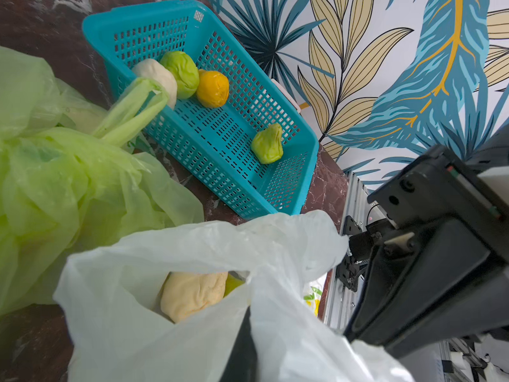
Q1. Should the TCP slide left or right to align with the yellow-green bag near column 55, row 193?
A1. left

Q2. If the gripper moves 10cm in the direction it points, is it still short of the yellow-green bag near column 55, row 193, or not? Yes or no?
A2. no

Q3. For the gripper to line up with the yellow-green bag near column 55, row 193, what vertical move in the gripper's frame is needed?
A3. up 2.0cm

Q4. How far should you strafe to line up with the teal basket near column 254, row 193?
A4. left 1.5cm

Q5. After going 9cm forward, am I still short of the teal basket near column 254, row 193? Yes or no?
A5. yes

